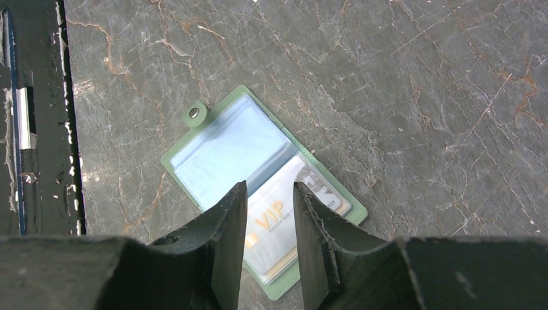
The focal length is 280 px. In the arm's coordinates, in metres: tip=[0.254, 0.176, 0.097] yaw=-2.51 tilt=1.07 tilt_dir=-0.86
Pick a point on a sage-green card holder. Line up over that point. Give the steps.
Sage-green card holder: pixel (238, 146)
Going straight down, the gripper lands at: (284, 193)
Error right in the picture ~ -0.038 m
Error up in the picture ~ 0.041 m
Picture right, in the arm's axes = (cos(yaw), sin(yaw)) = (cos(-2.51), sin(-2.51)) = (-0.807, -0.590)
Picture up, in the arm's axes = (-sin(yaw), cos(yaw)) = (0.590, -0.807)
Move = error right * picture right + error up * picture up = -0.038 * (-0.807, -0.590) + 0.041 * (0.590, -0.807) = (0.055, -0.011) m
Target = tip + move = (0.254, 0.176) + (0.055, -0.011) = (0.309, 0.165) m
Length of the move = sqrt(0.055**2 + (-0.011)**2) = 0.056 m
Lined up before moving (within 0.02 m)? 0.056 >= 0.02, so no
